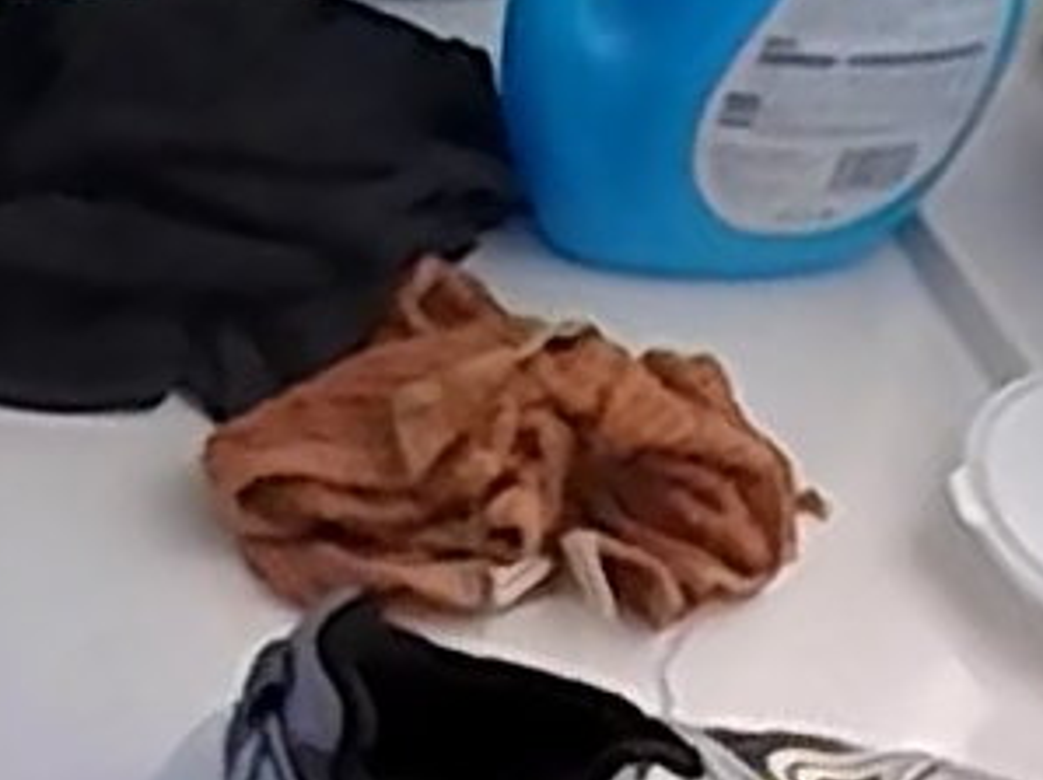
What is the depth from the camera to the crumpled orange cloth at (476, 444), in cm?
71.2
